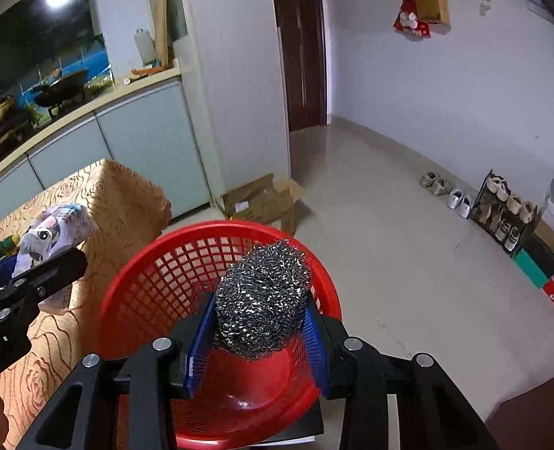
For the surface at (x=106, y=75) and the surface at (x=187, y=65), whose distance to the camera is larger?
The surface at (x=106, y=75)
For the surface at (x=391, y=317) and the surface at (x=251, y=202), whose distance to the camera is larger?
The surface at (x=251, y=202)
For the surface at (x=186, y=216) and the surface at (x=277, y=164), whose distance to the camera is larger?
The surface at (x=186, y=216)
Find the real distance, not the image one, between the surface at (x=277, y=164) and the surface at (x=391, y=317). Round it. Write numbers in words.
Thirty-one inches
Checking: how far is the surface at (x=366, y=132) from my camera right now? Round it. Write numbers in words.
Seventy-four inches
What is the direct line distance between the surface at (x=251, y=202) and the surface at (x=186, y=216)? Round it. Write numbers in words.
Nineteen inches
